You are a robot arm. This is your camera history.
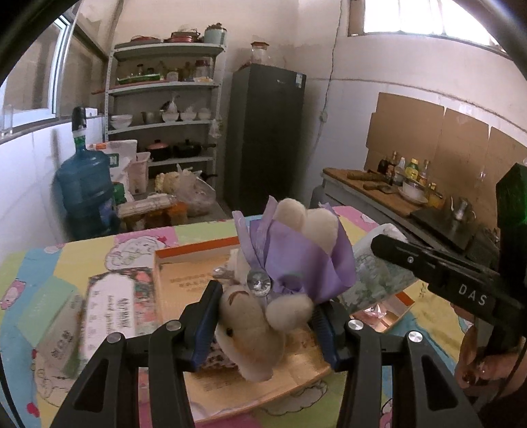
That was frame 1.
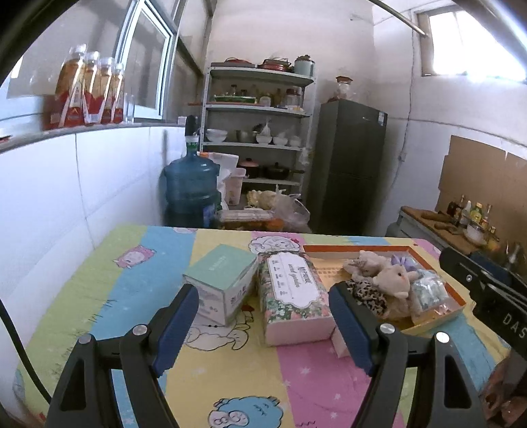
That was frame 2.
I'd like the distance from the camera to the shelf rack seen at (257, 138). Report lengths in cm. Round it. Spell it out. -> One hundred eighty-eight centimetres.
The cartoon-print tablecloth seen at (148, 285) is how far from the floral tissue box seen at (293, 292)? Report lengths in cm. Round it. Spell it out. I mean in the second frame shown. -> Twenty-three centimetres.
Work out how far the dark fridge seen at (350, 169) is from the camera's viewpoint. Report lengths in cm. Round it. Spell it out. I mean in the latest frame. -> One hundred eighty-five centimetres.
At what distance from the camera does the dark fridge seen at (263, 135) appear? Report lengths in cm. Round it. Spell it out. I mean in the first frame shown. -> One hundred seventy-eight centimetres.
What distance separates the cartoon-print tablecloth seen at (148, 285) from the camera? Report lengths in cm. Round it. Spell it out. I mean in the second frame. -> Twenty-nine centimetres.
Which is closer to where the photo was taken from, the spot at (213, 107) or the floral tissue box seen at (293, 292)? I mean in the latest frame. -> The floral tissue box seen at (293, 292).
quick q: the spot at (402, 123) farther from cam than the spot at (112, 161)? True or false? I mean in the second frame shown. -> True.
